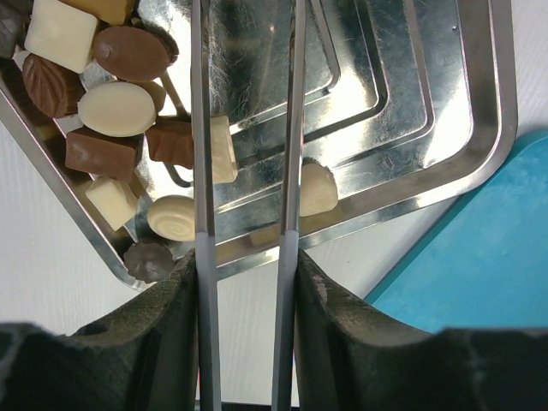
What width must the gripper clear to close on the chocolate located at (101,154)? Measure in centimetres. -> 2.2cm
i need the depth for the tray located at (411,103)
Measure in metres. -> 0.207m
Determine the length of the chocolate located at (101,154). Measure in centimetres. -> 3.8cm
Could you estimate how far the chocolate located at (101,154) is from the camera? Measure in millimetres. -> 196mm
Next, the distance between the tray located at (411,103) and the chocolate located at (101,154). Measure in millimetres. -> 172mm
